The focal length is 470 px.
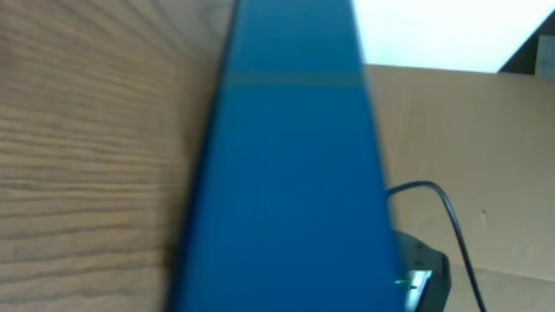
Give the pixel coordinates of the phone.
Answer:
(288,157)

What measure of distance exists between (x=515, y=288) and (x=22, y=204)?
0.943 metres

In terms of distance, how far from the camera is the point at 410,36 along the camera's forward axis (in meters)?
0.796

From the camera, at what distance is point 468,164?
96.1 centimetres

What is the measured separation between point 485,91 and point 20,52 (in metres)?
0.917

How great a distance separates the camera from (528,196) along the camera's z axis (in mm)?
923

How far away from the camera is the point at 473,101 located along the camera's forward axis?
96.1 cm

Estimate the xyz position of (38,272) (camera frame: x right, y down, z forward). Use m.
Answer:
(-0.137, 0.066, 0.272)

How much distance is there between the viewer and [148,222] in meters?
0.383

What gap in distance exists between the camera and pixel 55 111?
0.264 metres

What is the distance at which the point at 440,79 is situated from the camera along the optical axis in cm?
98.5

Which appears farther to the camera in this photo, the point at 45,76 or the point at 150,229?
the point at 150,229

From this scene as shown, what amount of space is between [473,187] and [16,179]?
895 millimetres

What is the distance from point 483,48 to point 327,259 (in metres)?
0.860

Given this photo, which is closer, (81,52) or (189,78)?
(81,52)

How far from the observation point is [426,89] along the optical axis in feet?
3.256

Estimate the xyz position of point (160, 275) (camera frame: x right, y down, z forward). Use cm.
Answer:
(-10.2, 10.4, 41.6)

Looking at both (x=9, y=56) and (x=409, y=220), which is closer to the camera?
(x=9, y=56)
